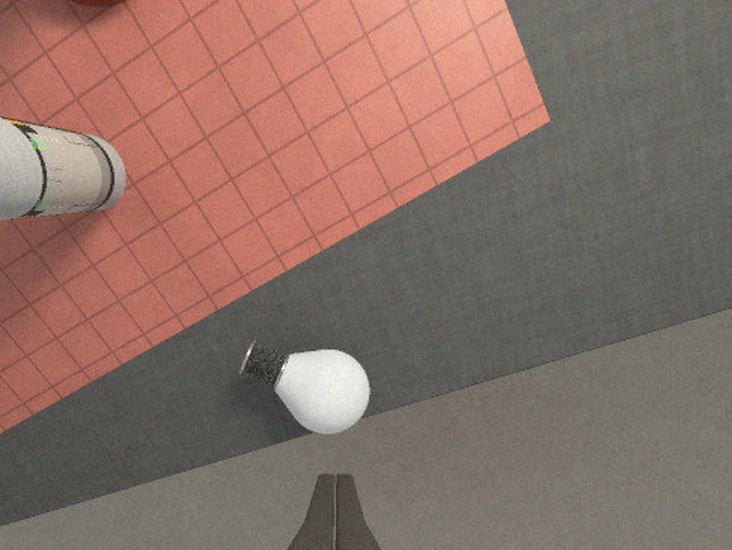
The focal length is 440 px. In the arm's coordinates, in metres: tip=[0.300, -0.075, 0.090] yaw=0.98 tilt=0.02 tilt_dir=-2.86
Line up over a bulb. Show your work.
Bulb: at (314, 386)
Where the gripper would land: (339, 375)
Gap right in the picture ≈ -0.016 m
Gap up in the picture ≈ -0.006 m
Picture right, in the arm's axes = (cos(yaw), sin(yaw)) = (cos(0.98), sin(0.98)) = (0.557, 0.830)
Picture up, in the arm's axes = (-sin(yaw), cos(yaw)) = (-0.830, 0.557)
Move = gap right × picture right + gap up × picture up = -0.016 × (0.557, 0.830) + (-0.006) × (-0.830, 0.557) = (-0.004, -0.017) m
New position = tip + move = (0.300, -0.075) + (-0.004, -0.017) = (0.296, -0.092) m
Distance to move = √((-0.004)² + (-0.017)²) = 0.017 m
Lined up before the move (within 0.02 m)? 0.017 < 0.02, so yes
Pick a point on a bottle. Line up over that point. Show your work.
Bottle: at (14, 168)
Where the gripper would land: (339, 375)
Gap right in the picture ≈ -0.140 m
Gap up in the picture ≈ 0.118 m
Picture right, in the arm's axes = (cos(yaw), sin(yaw)) = (cos(0.98), sin(0.98)) = (0.557, 0.830)
Picture up, in the arm's axes = (-sin(yaw), cos(yaw)) = (-0.830, 0.557)
Move = gap right × picture right + gap up × picture up = -0.140 × (0.557, 0.830) + 0.118 × (-0.830, 0.557) = (-0.176, -0.050) m
New position = tip + move = (0.300, -0.075) + (-0.176, -0.050) = (0.124, -0.125) m
Distance to move = √((-0.176)² + (-0.050)²) = 0.183 m
Lined up before the move (within 0.02 m)? 0.183 ≥ 0.02, so no
